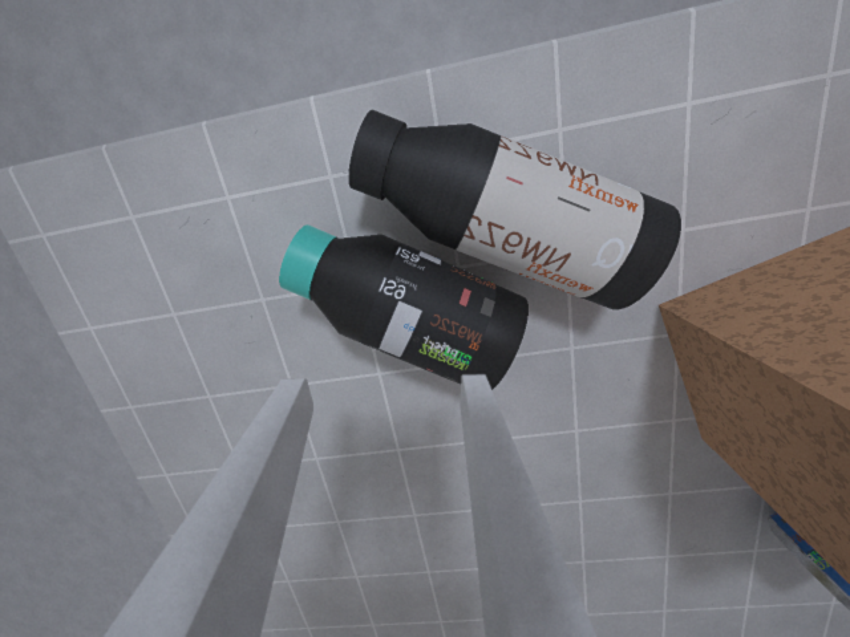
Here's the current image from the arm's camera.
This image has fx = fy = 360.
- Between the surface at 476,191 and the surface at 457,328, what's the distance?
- Roughly 5.0 cm.
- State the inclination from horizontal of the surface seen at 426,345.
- Roughly 12 deg.
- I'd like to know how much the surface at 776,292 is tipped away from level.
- Roughly 90 deg.
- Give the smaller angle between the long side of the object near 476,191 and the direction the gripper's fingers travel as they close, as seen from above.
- Roughly 21 deg.
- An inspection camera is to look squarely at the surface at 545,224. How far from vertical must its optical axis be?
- Roughly 2 deg.
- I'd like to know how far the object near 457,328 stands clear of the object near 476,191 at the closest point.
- Roughly 0.6 cm.
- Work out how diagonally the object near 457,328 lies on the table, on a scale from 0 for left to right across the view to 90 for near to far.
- Roughly 23 deg.
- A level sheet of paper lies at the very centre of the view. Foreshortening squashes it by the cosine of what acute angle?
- Roughly 20 deg.
